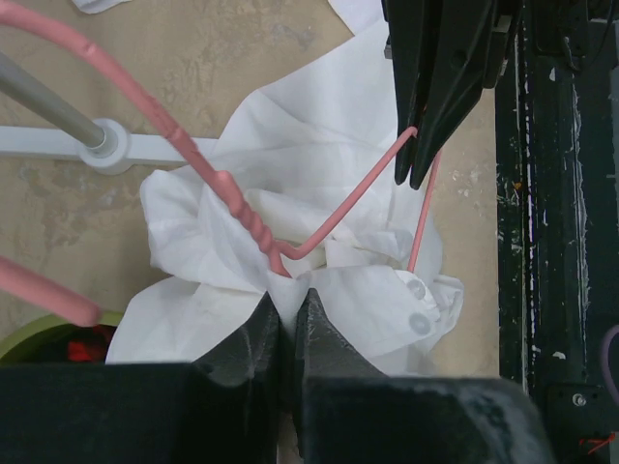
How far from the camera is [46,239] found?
41.8 centimetres

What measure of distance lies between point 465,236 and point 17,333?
436mm

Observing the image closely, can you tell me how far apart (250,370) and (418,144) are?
18.7 cm

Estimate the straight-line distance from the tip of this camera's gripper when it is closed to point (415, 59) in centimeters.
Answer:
14.5

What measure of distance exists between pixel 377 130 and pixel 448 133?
230 millimetres

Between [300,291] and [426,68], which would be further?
[426,68]

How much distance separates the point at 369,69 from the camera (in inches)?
18.10

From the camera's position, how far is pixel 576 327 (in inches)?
17.34

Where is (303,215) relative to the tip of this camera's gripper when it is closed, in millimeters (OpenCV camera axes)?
(-2, -44, 208)

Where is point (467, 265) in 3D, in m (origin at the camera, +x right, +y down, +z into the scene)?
(0.183, 0.036, 0.448)

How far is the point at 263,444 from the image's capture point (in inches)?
2.58

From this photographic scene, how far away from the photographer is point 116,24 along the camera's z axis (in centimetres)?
45.6

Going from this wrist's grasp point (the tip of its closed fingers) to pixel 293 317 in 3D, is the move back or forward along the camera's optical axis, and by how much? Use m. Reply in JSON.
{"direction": "back", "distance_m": 0.033}

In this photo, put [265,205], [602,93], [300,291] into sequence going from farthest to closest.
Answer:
[602,93] → [265,205] → [300,291]

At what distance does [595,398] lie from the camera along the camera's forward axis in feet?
1.408

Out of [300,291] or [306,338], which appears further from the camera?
[300,291]

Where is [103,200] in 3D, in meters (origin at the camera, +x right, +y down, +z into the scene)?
(-0.241, -0.040, 0.428)

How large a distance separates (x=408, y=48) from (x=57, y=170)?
416mm

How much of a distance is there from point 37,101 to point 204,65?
20.9 centimetres

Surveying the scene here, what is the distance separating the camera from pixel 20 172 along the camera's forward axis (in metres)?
0.425

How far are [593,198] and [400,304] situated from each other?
1.343 ft

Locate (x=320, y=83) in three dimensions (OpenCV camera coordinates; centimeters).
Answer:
(0.8, -18.7, 46.2)

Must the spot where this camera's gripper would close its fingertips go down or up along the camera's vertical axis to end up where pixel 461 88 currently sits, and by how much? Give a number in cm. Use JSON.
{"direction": "up", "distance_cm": 10.8}

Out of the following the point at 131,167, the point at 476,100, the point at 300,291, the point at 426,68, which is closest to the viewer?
the point at 300,291

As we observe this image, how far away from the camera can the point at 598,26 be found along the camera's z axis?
19.51 inches

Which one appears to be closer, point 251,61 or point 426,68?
point 426,68

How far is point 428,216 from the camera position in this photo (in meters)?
0.431
